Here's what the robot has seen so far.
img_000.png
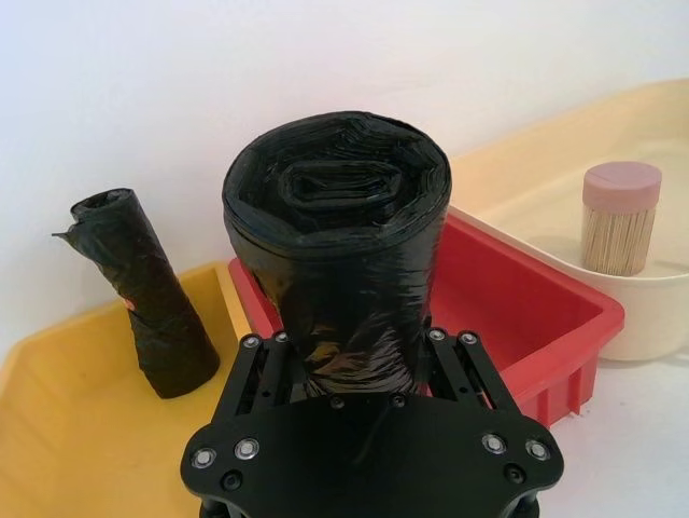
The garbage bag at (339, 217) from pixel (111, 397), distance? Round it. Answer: 0.36 m
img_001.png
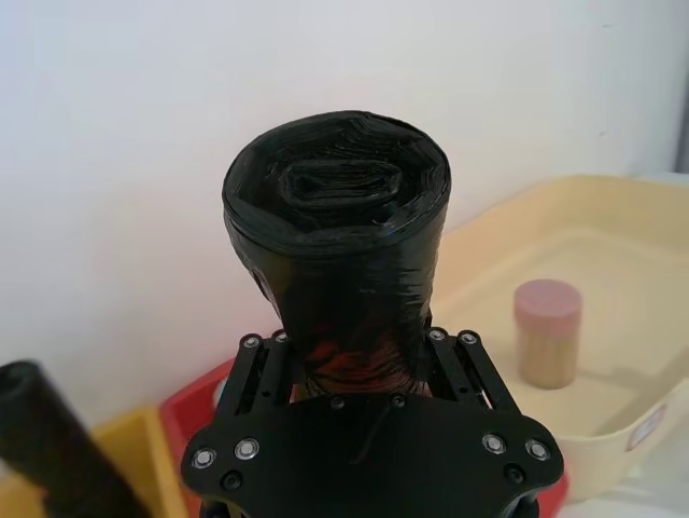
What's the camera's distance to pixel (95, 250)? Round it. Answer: Estimated at 0.29 m.
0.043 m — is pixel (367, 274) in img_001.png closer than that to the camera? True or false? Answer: false
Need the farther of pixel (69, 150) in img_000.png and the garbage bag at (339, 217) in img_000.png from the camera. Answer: That's pixel (69, 150) in img_000.png.
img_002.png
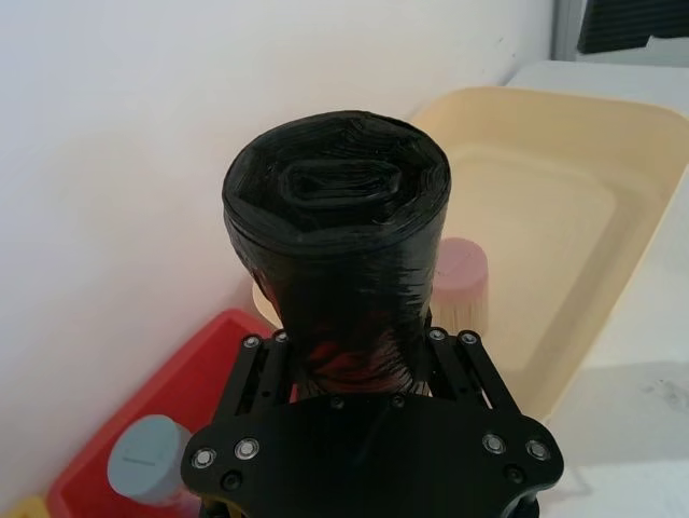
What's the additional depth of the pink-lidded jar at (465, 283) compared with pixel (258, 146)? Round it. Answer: Estimated 0.18 m.
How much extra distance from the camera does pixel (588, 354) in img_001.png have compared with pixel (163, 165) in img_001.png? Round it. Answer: Estimated 0.08 m.
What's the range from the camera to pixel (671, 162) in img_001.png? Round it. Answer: Close to 0.71 m.
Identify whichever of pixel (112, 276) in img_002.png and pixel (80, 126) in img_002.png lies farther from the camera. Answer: I'd go with pixel (112, 276) in img_002.png.
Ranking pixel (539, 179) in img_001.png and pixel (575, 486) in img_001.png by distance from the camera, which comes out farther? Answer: Probably pixel (539, 179) in img_001.png.
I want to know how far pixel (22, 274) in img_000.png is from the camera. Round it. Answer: Approximately 0.33 m.
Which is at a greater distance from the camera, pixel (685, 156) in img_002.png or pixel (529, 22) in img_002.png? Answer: Probably pixel (529, 22) in img_002.png.
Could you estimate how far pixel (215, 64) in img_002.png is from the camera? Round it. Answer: The camera is 0.31 m from pixel (215, 64) in img_002.png.
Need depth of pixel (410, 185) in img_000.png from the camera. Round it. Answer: Somewhere near 0.10 m.
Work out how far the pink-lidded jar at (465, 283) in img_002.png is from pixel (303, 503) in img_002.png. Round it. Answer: My estimate is 0.22 m.
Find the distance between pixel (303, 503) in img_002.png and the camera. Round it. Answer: About 0.09 m.
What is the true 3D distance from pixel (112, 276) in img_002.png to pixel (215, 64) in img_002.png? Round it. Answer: My estimate is 0.17 m.
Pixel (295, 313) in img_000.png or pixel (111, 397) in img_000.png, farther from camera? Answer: Probably pixel (111, 397) in img_000.png.
